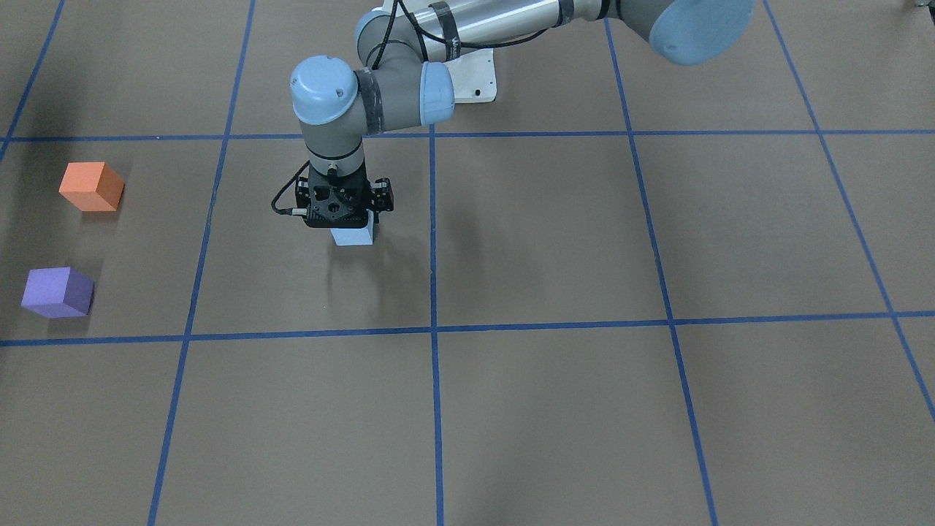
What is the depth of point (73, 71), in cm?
101.8
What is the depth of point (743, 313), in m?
0.877
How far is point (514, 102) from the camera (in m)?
1.042
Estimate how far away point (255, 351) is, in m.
0.809
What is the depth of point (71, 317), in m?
0.806
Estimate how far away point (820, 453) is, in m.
0.780
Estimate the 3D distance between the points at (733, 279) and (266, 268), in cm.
81.8
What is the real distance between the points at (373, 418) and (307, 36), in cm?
81.8
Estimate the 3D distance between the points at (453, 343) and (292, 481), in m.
0.311
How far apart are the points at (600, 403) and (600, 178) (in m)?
0.428
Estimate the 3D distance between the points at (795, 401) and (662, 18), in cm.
62.6
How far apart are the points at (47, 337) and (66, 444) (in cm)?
17.7
